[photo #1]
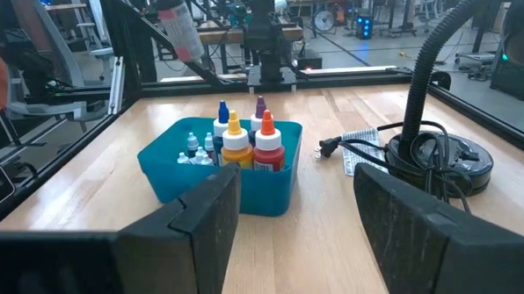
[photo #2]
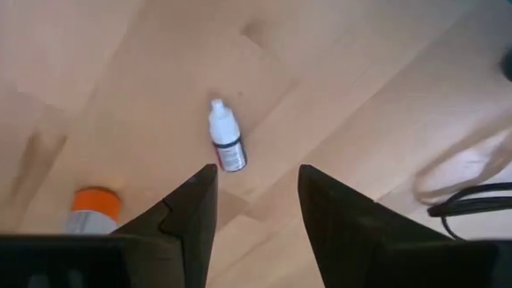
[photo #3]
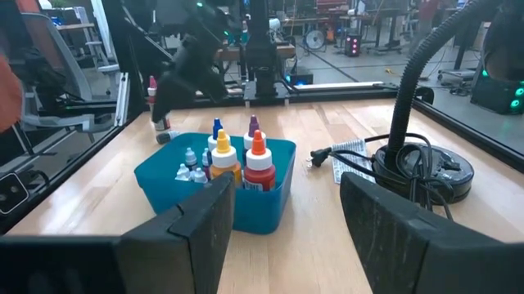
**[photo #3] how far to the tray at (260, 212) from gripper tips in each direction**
1.4cm to the left, 10.7cm down, 14.4cm forward

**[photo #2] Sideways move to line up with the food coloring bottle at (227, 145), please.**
1.2cm to the left

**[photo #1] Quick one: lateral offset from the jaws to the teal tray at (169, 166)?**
12.3cm to the left

